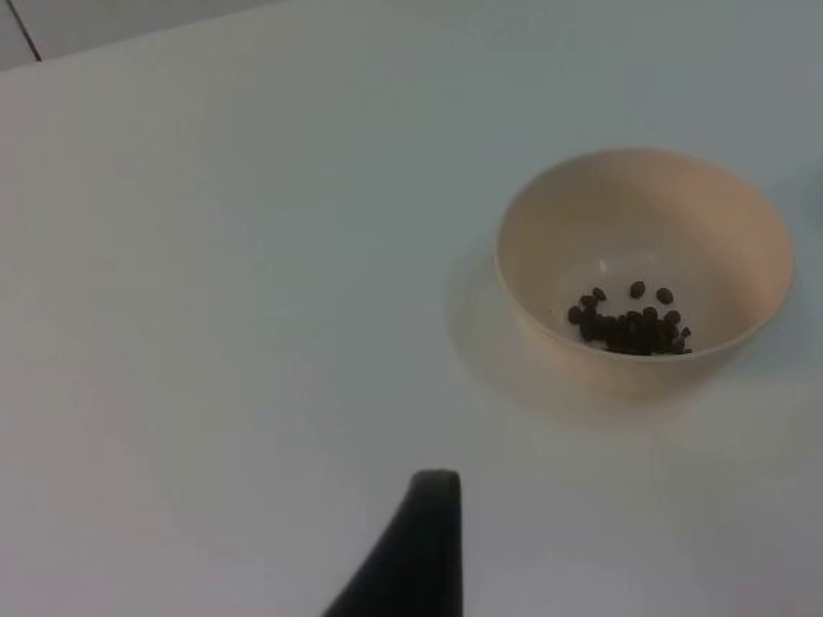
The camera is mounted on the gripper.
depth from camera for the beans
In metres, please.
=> 0.490 meters
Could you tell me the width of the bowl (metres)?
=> 0.145 meters
